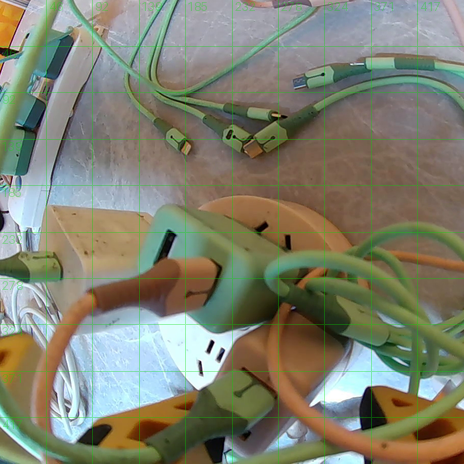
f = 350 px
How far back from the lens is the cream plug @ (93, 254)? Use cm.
Close to 10.1 centimeters.
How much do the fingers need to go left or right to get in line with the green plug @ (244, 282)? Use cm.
It comes to 1.2 centimeters to the left.
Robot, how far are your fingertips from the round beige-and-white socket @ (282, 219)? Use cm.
The fingertips are 6.8 centimeters from the round beige-and-white socket @ (282, 219).
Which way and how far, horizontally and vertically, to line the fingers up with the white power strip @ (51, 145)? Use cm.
Adjust 20.8 centimeters to the left and 3.2 centimeters up.
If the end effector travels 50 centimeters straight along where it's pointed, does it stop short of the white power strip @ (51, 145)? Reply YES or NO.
NO.
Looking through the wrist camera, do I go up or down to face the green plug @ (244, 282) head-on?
Go up.
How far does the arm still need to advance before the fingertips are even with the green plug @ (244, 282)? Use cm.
Something like 1.1 centimeters.
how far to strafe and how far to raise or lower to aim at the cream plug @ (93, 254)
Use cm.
6.6 centimeters to the left and 2.8 centimeters up, roughly.
